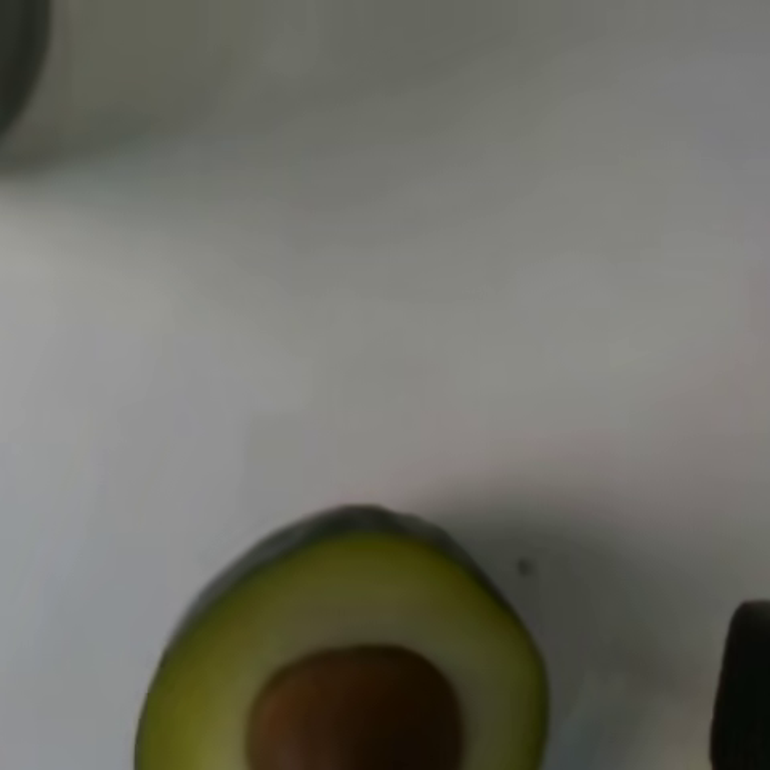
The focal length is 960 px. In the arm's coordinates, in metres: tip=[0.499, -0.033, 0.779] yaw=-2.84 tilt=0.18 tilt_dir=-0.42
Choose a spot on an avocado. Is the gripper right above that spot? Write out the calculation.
Avocado: pixel (340, 594)
Where the gripper would land: (350, 566)
Gap right in the image ≈ -0.001 m
Gap up in the image ≈ -0.005 m
Image right, in the arm's axes = (cos(yaw), sin(yaw)) = (cos(-2.84), sin(-2.84)) = (-0.955, -0.297)
Image up, in the arm's axes = (-sin(yaw), cos(yaw)) = (0.297, -0.955)
Move = gap right × image right + gap up × image up = -0.001 × (-0.955, -0.297) + (-0.005) × (0.297, -0.955) = (-0.001, 0.005) m
Goal = tip + move = (0.499, -0.033) + (-0.001, 0.005) = (0.498, -0.028) m
Length of the move = √((-0.001)² + 0.005²) = 0.005 m
Lined up (within 0.02 m)? 0.005 < 0.02, so yes
